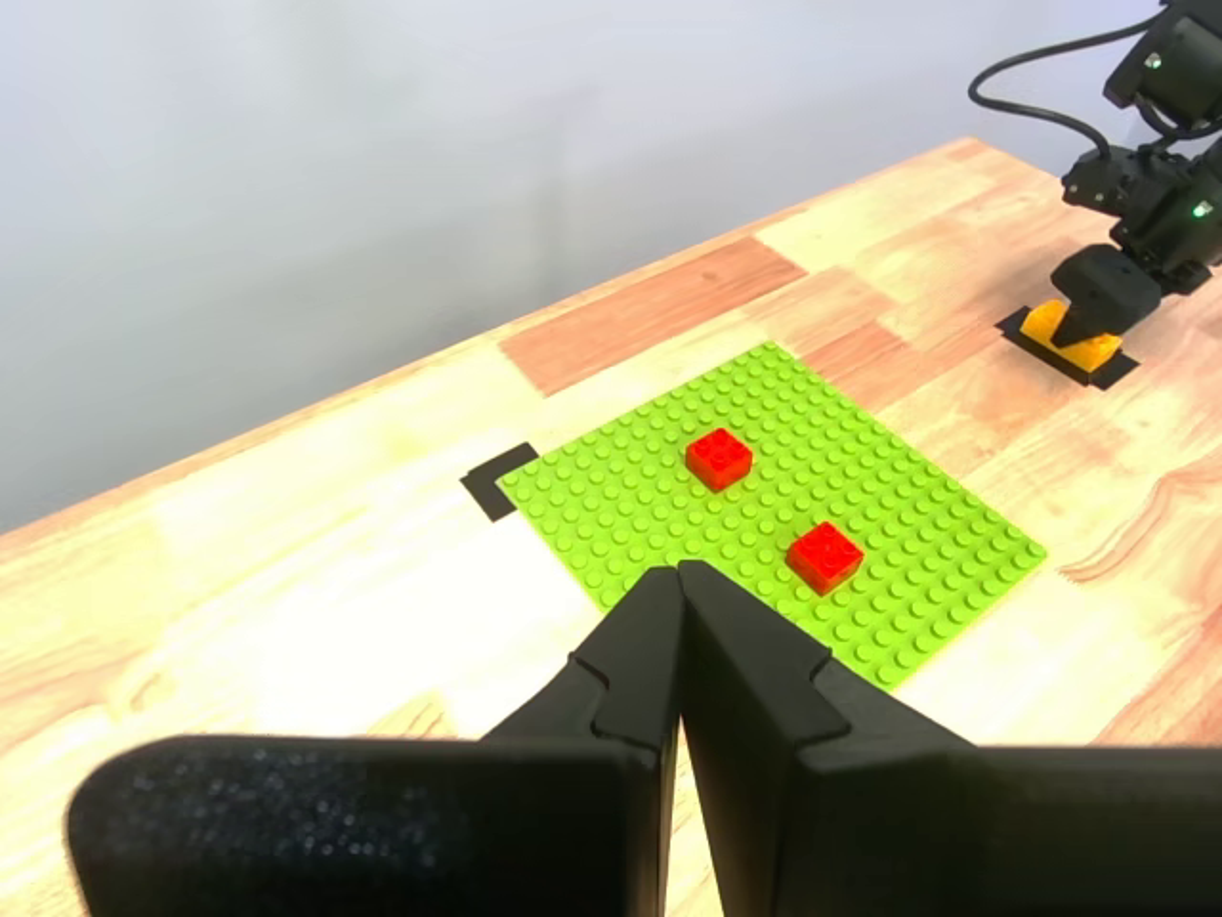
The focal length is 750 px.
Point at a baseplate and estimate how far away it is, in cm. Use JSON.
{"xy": [898, 575], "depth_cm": 45.8}
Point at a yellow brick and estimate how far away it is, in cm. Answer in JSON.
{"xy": [1096, 352], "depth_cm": 58.5}
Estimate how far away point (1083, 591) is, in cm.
45.6
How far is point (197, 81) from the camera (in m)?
0.833
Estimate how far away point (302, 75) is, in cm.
89.3
